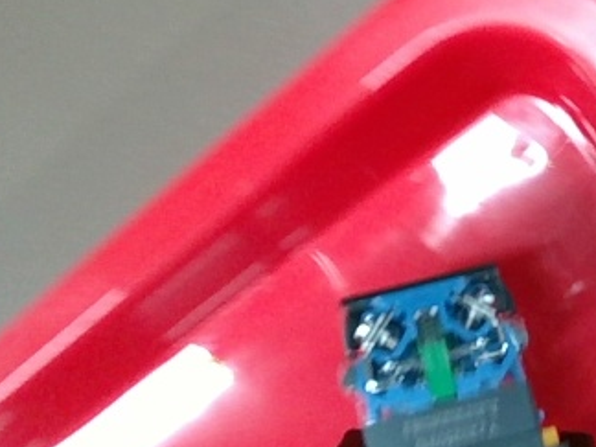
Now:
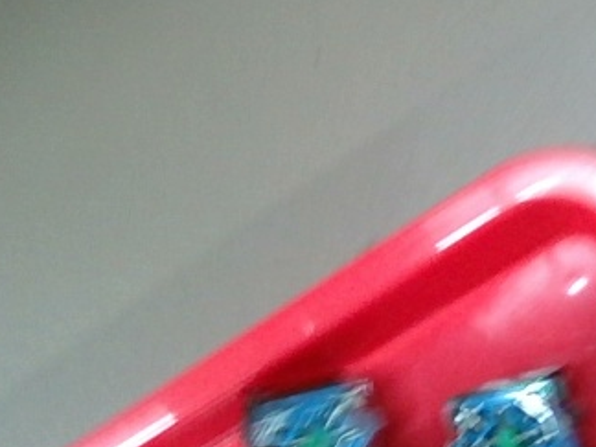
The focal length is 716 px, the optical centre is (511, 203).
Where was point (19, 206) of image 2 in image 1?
out of view
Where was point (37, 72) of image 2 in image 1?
out of view
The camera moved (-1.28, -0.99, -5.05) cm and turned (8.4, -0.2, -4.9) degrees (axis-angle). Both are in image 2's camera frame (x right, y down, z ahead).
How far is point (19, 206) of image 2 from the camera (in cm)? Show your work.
Same point in image 1: out of view, so can't triangulate
Depth ≈ 27.7 cm
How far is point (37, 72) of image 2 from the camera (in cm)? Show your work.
Same point in image 1: out of view, so can't triangulate
Depth ≈ 27.8 cm
